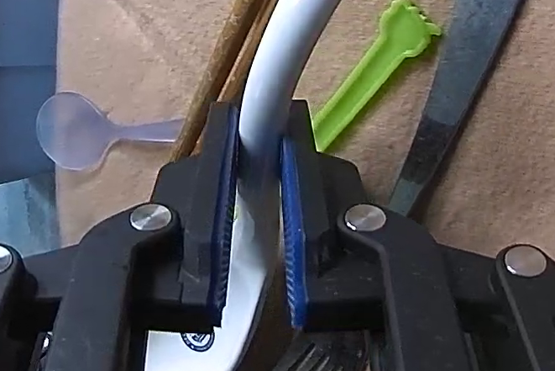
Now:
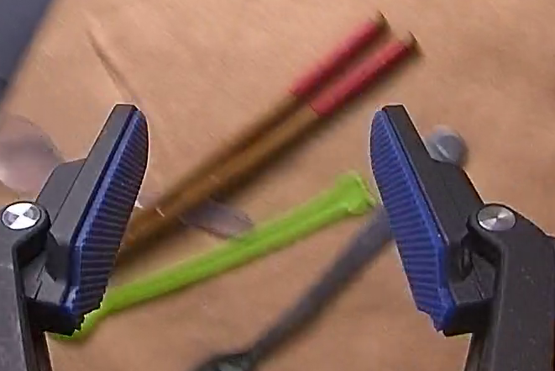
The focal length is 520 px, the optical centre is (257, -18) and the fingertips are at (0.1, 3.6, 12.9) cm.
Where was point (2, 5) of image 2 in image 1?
out of view
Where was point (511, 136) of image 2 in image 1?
out of view
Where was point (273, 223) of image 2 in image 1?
[327, 111]
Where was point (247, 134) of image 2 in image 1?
[248, 1]
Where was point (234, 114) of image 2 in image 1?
out of view
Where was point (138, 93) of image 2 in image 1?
[147, 10]
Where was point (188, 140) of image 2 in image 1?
[204, 40]
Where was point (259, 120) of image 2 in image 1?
out of view
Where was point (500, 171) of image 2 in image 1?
out of view
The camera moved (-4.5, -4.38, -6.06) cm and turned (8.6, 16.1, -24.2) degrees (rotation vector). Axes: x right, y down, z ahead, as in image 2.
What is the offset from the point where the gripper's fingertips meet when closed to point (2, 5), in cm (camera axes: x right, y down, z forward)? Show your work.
Same point in image 1: out of view, so can't triangulate
Estimated depth ≈ 26.6 cm
Right of the camera ≈ -14.3 cm
Down from the camera ≈ 1.3 cm
From the fingertips = (right, down, depth) - fingertips = (-14.3, 1.3, 26.6) - (0.1, 3.6, 12.9) = (-14.4, -2.3, 13.7) cm
Would the fingertips close on that exact spot? no
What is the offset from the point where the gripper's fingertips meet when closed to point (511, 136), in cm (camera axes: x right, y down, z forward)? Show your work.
Same point in image 1: out of view, so can't triangulate
Estimated depth ≈ 16.5 cm
Right of the camera ≈ 9.1 cm
Down from the camera ≈ 5.5 cm
From the fingertips = (right, down, depth) - fingertips = (9.1, 5.5, 16.5) - (0.1, 3.6, 12.9) = (9.0, 1.9, 3.6) cm
Would the fingertips close on that exact spot? no
